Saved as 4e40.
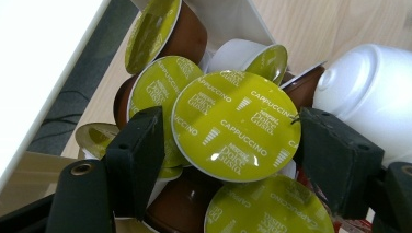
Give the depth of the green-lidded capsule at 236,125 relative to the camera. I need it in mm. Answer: It's roughly 85 millimeters from the lens.
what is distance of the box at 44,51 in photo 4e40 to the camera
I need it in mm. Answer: Roughly 74 millimeters from the viewpoint.
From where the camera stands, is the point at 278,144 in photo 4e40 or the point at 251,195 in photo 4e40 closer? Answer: The point at 278,144 in photo 4e40 is the nearer one.
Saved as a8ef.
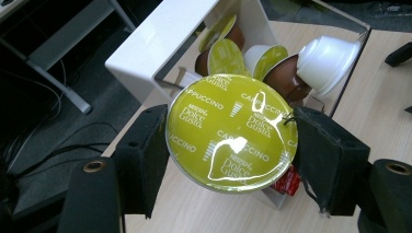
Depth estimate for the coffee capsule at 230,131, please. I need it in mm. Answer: That's 97 millimeters.
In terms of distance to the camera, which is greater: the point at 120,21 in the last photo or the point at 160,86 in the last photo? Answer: Probably the point at 120,21 in the last photo.
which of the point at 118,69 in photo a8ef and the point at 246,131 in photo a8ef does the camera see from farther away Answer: I think the point at 118,69 in photo a8ef.
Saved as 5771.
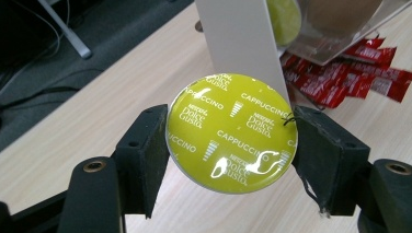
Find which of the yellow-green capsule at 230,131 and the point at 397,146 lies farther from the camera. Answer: The point at 397,146 is deeper.
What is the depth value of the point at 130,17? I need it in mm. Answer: It's 1716 millimeters away.
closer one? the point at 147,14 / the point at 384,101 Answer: The point at 384,101 is nearer the lens.
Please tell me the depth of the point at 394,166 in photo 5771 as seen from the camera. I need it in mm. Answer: Roughly 65 millimeters from the viewpoint.
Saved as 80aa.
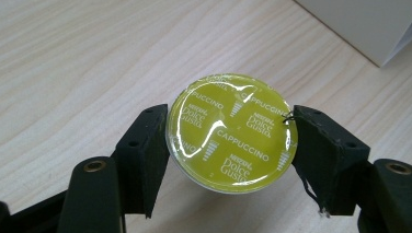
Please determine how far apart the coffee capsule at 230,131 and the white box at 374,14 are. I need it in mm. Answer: I'd say 136 millimeters.
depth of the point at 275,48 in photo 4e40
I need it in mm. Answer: It's about 126 millimeters away.
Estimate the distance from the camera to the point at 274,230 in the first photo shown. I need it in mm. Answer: Roughly 97 millimeters.
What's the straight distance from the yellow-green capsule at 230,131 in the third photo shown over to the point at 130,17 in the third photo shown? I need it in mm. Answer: Just about 1864 millimeters.
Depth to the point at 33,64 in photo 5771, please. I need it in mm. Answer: Depth: 1639 millimeters.
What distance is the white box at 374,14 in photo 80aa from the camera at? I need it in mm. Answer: It's roughly 150 millimeters from the lens.
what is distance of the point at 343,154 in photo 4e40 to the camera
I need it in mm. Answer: 66 millimeters, roughly.
